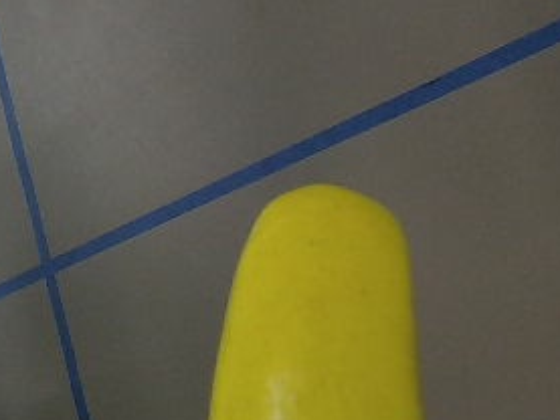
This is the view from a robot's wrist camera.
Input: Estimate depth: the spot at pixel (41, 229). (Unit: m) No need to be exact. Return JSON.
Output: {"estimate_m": 0.64}
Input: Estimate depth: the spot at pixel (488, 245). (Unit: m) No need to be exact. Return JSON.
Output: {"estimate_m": 0.46}
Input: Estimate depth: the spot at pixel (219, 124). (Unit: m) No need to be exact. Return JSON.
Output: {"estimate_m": 0.55}
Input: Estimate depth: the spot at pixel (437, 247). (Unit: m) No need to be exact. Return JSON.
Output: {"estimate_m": 0.47}
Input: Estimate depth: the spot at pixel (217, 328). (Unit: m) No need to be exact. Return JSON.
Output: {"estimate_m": 0.56}
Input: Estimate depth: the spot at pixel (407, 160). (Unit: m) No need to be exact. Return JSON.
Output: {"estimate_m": 0.48}
